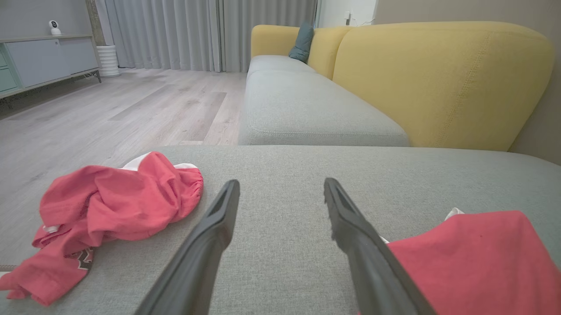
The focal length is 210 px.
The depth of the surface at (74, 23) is 2.3 m.
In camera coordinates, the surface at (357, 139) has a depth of 0.7 m.
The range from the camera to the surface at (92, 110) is 1.7 m.
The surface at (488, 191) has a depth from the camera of 0.3 m.
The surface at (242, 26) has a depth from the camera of 3.2 m.
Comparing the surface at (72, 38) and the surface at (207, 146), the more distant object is the surface at (72, 38).
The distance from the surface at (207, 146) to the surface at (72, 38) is 2.7 m.
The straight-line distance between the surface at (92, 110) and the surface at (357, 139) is 2.0 m.
